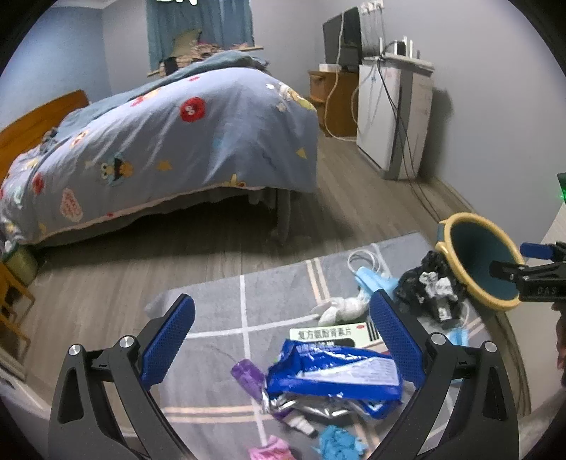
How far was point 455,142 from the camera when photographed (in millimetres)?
698

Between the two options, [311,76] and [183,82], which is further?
[311,76]

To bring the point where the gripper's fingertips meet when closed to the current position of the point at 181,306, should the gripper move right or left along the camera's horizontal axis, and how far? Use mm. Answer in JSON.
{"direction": "left", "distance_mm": 48}

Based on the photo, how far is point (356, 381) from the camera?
0.538ft

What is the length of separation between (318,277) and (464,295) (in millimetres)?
274

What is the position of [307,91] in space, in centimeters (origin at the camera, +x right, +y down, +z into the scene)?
(33.9, -201.0, 259.9)

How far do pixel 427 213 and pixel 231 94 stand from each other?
0.872 m

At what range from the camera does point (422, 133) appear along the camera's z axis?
2.704ft

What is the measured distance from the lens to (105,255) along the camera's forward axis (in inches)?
28.87

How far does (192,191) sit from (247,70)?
1.393 feet

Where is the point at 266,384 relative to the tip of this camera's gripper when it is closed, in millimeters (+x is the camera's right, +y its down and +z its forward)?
(-17, 117, 51)

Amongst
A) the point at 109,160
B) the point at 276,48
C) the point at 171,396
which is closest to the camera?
the point at 171,396

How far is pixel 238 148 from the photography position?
530mm

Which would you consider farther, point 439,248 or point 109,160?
point 109,160

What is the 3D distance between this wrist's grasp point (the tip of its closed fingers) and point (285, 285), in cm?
22.0

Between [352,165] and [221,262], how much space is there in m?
0.871

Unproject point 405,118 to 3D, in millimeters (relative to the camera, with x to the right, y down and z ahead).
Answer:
(554, -522, 768)

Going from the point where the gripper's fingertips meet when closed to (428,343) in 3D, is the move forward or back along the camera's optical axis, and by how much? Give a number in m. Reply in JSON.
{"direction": "back", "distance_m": 0.071}

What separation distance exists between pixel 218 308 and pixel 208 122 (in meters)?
0.476

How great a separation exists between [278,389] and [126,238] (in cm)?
95.0

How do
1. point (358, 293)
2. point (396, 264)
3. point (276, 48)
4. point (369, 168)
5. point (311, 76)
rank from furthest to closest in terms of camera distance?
point (276, 48)
point (311, 76)
point (369, 168)
point (396, 264)
point (358, 293)

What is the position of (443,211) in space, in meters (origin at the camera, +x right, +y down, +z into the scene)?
(0.733, -0.104, 0.799)

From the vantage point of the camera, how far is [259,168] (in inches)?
21.98

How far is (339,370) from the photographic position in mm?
186

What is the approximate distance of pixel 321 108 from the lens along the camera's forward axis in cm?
140.4

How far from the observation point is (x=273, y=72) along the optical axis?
237.2 cm

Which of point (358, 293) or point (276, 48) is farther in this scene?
point (276, 48)
